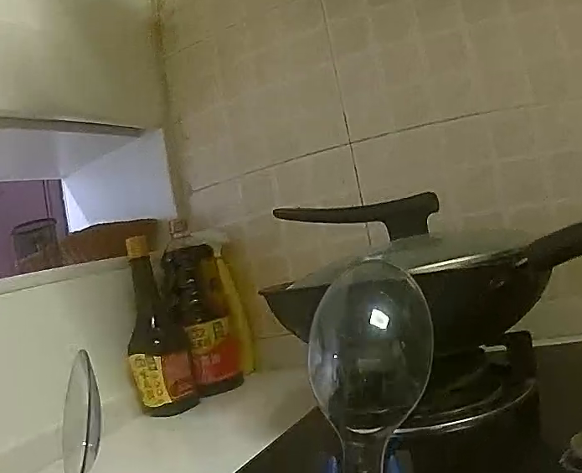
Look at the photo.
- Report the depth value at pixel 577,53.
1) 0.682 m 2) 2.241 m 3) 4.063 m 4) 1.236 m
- 1
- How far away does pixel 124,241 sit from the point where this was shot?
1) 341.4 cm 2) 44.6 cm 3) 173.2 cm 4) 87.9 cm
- 4
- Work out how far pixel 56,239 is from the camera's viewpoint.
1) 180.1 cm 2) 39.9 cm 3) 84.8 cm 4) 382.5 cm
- 3
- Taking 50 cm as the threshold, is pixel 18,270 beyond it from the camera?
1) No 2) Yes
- 2
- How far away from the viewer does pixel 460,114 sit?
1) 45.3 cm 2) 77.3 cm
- 2
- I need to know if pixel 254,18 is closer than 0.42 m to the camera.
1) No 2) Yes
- 1
